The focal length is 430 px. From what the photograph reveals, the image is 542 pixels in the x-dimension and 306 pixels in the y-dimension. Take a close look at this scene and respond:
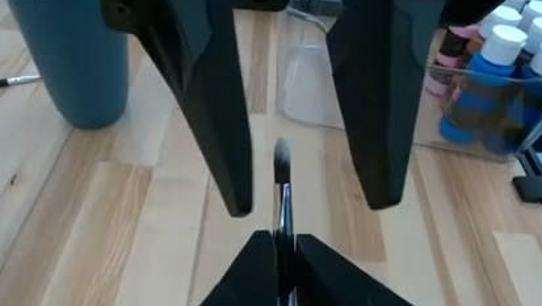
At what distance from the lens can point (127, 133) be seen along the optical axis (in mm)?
363

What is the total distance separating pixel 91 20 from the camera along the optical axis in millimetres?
302

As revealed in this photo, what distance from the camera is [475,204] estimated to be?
347mm

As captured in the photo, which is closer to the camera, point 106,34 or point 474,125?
point 106,34

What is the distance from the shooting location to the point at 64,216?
0.29 meters

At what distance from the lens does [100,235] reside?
28.5cm

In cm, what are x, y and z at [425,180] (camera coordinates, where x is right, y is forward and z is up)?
(12.9, 36.0, -2.4)

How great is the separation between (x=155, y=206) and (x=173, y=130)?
0.283 ft

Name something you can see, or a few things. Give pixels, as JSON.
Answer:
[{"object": "thin dark paintbrush", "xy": [281, 208]}]

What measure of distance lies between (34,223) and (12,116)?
128 millimetres

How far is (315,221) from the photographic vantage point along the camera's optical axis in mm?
316

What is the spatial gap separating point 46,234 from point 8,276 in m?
0.04

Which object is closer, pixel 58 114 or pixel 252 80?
pixel 58 114

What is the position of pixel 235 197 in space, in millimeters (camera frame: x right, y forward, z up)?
(-8, 98, -10)

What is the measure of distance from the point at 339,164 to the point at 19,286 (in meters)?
0.25

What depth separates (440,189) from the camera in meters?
0.35

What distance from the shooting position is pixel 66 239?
0.918 ft

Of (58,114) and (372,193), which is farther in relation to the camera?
(58,114)
